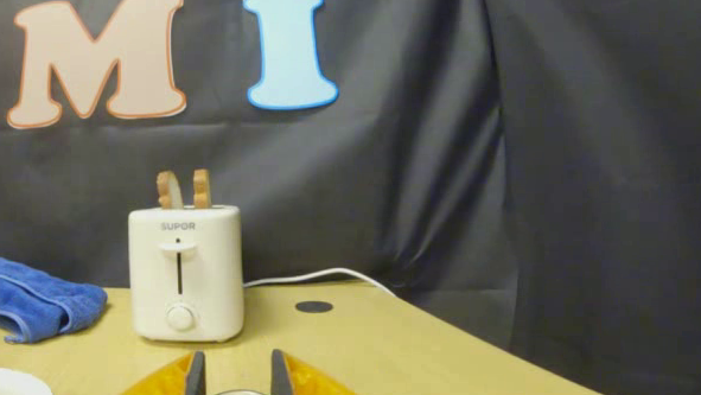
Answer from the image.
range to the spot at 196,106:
0.666 m.
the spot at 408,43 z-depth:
0.675 m.
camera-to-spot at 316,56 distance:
0.708 m.
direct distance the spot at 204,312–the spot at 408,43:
0.628 m.
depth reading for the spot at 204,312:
0.382 m.
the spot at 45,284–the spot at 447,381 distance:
0.520 m.
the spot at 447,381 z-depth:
0.300 m.
